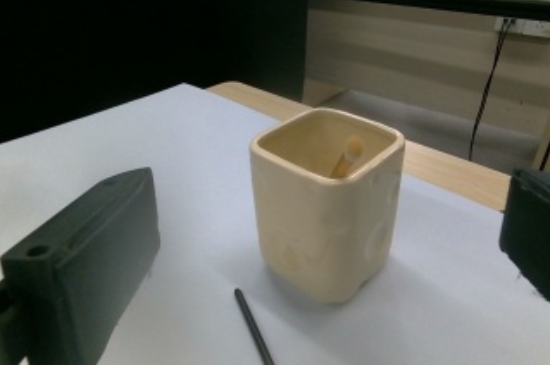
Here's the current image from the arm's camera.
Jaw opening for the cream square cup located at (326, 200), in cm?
9.9
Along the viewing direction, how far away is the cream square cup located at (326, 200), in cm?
20.8
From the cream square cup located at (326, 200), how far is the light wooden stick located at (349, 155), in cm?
3.3
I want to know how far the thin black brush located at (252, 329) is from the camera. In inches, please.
9.7
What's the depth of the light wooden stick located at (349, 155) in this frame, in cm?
18.9
